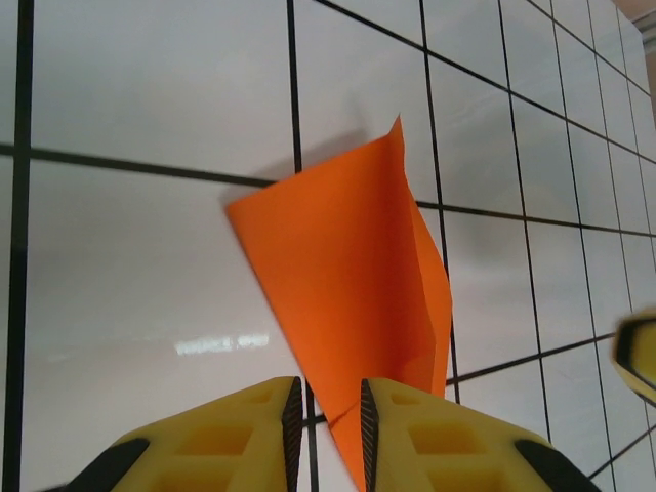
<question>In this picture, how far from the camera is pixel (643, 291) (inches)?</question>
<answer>It's about 17.4 in away.</answer>
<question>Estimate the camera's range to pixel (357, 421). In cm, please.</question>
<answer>18.3 cm from the camera.</answer>
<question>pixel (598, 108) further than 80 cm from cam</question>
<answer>No.</answer>
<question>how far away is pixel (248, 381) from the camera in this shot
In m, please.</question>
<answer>I'd estimate 0.155 m.</answer>
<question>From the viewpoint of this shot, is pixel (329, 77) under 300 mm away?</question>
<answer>Yes.</answer>
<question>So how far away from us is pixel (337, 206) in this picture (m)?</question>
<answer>Its depth is about 0.191 m.</answer>
